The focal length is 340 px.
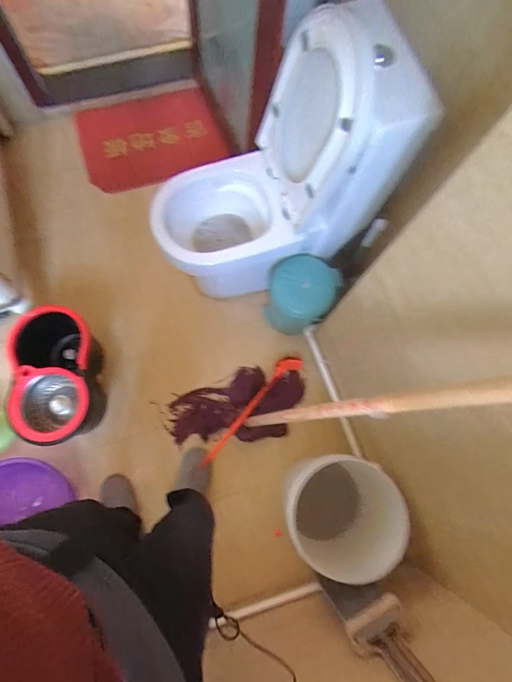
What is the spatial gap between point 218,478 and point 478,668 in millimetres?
773

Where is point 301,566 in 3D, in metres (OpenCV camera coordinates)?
(0.159, 0.786, 1.137)

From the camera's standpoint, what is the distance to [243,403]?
1243 mm

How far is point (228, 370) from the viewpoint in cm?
129.8

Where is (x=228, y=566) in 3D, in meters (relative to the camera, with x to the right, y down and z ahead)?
(-0.093, 0.751, 1.075)

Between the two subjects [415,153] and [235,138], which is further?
[235,138]

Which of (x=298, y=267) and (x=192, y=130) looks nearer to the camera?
(x=298, y=267)

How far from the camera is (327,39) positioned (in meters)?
0.687

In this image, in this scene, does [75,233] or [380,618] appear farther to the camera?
[75,233]

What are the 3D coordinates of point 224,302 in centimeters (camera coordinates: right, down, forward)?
(-12.7, -15.0, 133.3)

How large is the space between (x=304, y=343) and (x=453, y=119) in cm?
74.9

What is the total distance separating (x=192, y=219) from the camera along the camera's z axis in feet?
3.916

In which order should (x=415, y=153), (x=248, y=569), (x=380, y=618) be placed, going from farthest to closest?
1. (x=248, y=569)
2. (x=415, y=153)
3. (x=380, y=618)

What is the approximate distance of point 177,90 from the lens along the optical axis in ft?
4.965

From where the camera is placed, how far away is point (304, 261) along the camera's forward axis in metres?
1.138

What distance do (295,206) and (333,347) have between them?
44.2cm

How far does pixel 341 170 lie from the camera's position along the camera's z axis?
0.762m

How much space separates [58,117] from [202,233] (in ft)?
2.228

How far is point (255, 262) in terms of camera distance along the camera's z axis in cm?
107.7

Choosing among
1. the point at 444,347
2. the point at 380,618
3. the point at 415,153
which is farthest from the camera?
the point at 415,153

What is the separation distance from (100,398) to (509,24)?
1.407 meters

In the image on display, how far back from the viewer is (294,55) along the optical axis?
0.751 meters

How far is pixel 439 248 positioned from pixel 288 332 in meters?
0.776
